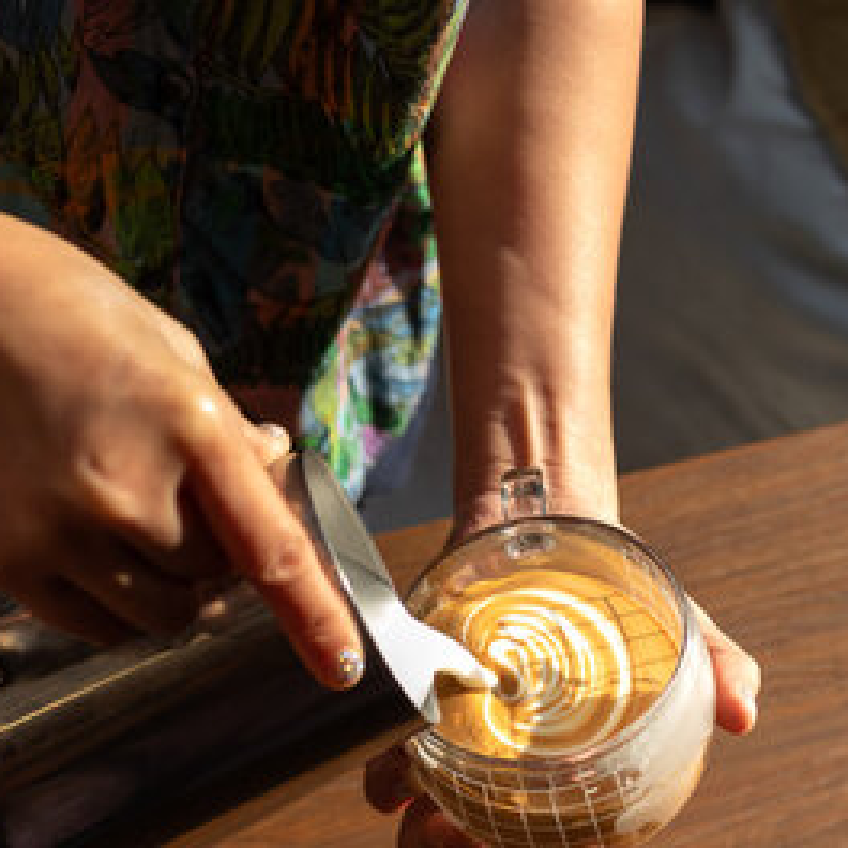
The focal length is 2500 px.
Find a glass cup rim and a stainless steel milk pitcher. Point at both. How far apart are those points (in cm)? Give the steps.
Glass cup rim: at (608, 740), depth: about 74.0 cm
Stainless steel milk pitcher: at (155, 724), depth: about 70.0 cm
Offset across the image: about 13.2 cm
Depth offset = 74.0 - 70.0 = 4.0 cm
Straight-line distance = sqrt(offset across the image^2 + depth offset^2) = sqrt(13.2^2 + 4.0^2) = 13.8 cm
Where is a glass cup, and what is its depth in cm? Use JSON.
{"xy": [563, 685], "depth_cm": 78.4}
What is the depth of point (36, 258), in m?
0.661
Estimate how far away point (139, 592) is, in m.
0.669
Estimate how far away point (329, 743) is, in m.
0.700
